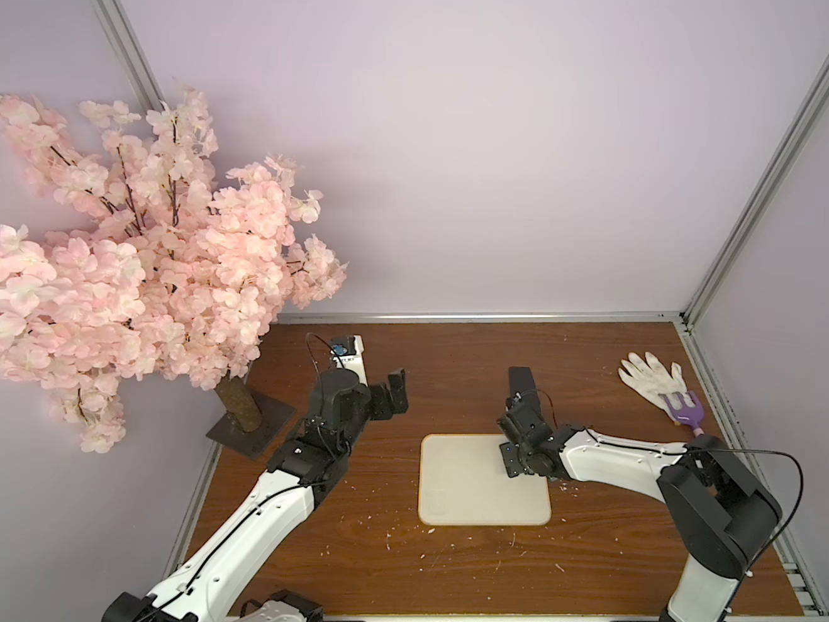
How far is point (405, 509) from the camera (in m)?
0.905
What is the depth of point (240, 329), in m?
0.684
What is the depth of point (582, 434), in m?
0.673
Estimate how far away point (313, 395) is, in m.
0.574
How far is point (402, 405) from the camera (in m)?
0.735
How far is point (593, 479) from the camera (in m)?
0.637
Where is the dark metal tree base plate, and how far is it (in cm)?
(226, 433), 102.4 cm
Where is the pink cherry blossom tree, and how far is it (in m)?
(218, 254), 0.652 m
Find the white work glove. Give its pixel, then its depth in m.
(645, 377), 1.103 m
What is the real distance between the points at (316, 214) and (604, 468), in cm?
55.3
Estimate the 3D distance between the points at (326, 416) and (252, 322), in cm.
20.8
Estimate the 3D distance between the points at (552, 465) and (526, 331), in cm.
58.6
